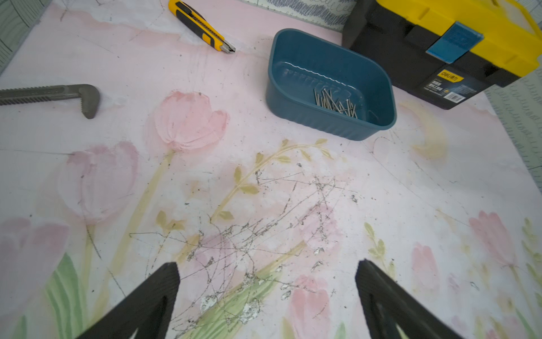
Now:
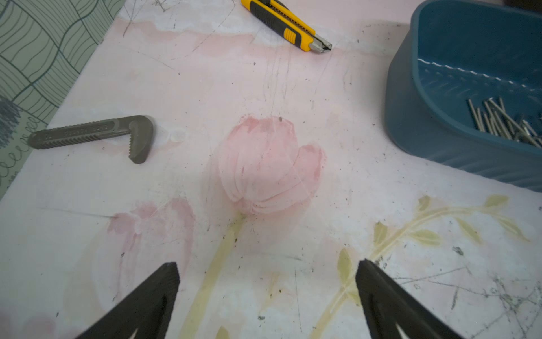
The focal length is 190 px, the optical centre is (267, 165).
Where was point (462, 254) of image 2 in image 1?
[301, 166]
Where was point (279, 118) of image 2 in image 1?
[199, 93]
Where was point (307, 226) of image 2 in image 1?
[216, 156]
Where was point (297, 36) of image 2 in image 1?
[211, 40]
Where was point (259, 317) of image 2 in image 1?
[185, 203]
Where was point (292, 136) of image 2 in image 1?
[208, 105]
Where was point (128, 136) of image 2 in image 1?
[77, 99]
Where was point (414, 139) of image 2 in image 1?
[276, 106]
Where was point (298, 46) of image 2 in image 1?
[213, 46]
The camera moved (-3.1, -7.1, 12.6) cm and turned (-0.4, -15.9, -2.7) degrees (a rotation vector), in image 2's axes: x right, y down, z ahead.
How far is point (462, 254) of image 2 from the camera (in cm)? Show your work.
Same point in image 1: (301, 166)
Lens distortion: small
Corrected for the turn = (301, 166) rotated by (0.4, 15.9, 2.7) degrees = (360, 168)
Shift in x = 360 − 462 = -102 px
Pixels from centre = 360 − 267 = 93 px
Depth = (focal length × move right − pixels from centre × move ahead) ÷ shift = (190 × (-3.1) − 93 × 12.6) ÷ (-102) = (-589 − 1171.8) ÷ (-102) = -1760.8 ÷ (-102) = 17.3 cm
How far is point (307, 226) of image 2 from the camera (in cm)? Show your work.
Same point in image 1: (216, 156)
Lens distortion: small
Corrected for the turn = (216, 156) rotated by (0.4, 15.9, 2.7) degrees = (270, 154)
Shift in y = 154 − 226 = -72 px
Pixels from centre = 154 − 165 = -11 px
Depth = (focal length × move down − pixels from centre × move ahead) ÷ shift = (190 × (-7.1) − (-11) × 12.6) ÷ (-72) = (-1349 − (-138.6)) ÷ (-72) = -1210.4 ÷ (-72) = 16.8 cm
